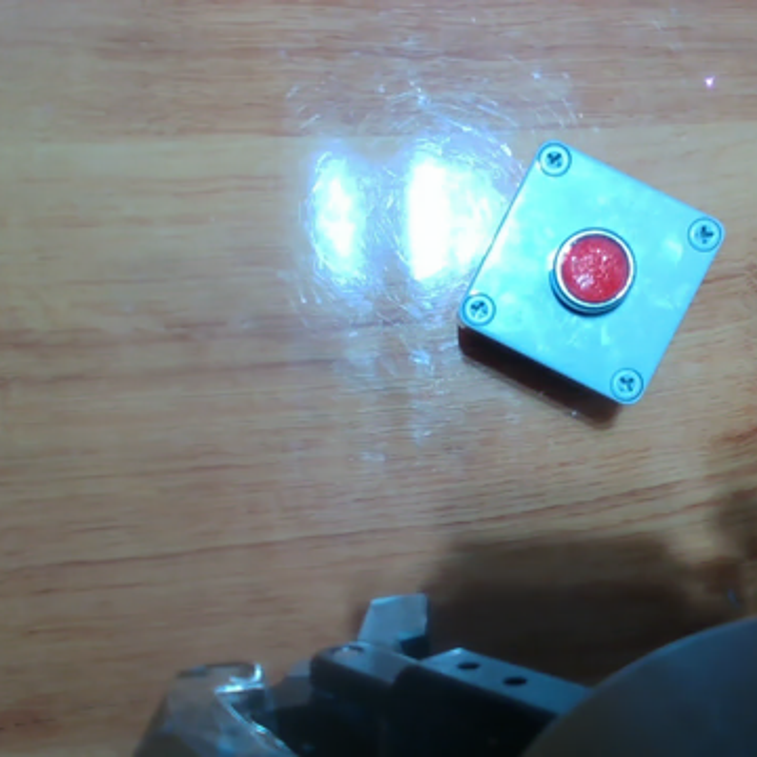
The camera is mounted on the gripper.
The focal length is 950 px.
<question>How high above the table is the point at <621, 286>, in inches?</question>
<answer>about 3.7 inches</answer>
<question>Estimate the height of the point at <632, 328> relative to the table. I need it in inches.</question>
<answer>about 3.3 inches</answer>
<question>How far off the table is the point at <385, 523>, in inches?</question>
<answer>about 0.0 inches</answer>
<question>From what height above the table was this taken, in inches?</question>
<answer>about 16.8 inches</answer>
